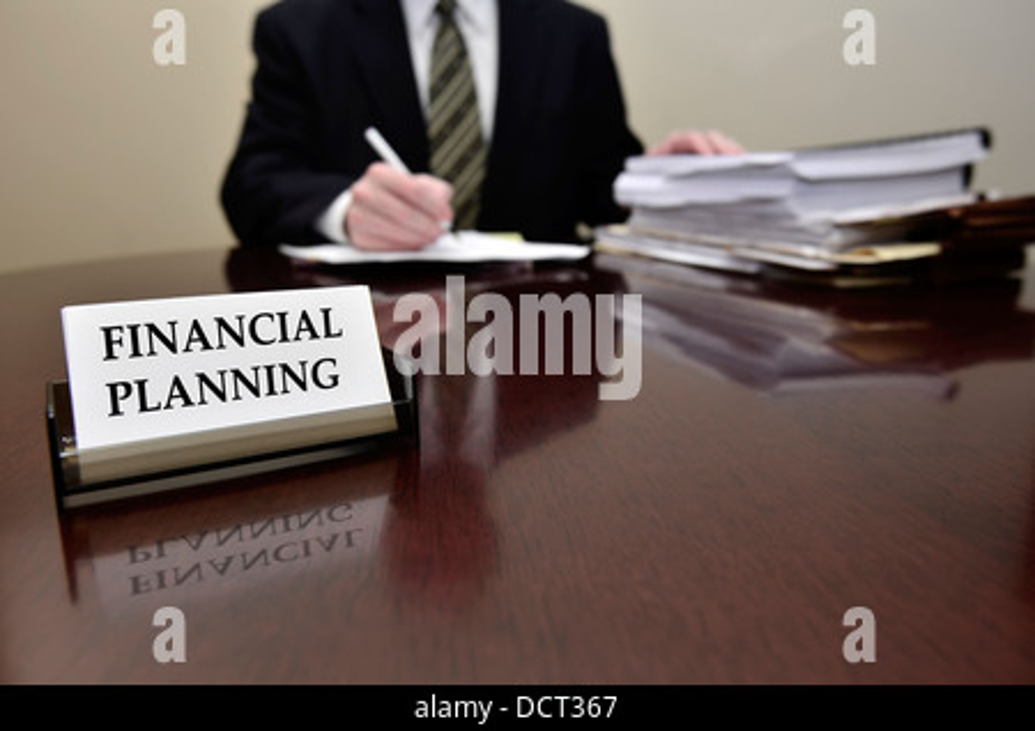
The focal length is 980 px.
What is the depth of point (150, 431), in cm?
49.3
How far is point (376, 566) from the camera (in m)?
0.45
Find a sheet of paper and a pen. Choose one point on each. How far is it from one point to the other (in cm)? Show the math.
Sheet of paper: pixel (442, 251), depth ≈ 104.6 cm
Pen: pixel (392, 159), depth ≈ 105.8 cm
Offset in the image plane ≈ 11.5 cm
Depth offset = 105.8 - 104.6 = 1.2 cm
Straight-line distance = sqrt(offset in the image plane^2 + depth offset^2) = sqrt(11.5^2 + 1.2^2) = 11.6 cm
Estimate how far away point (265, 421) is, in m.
0.51
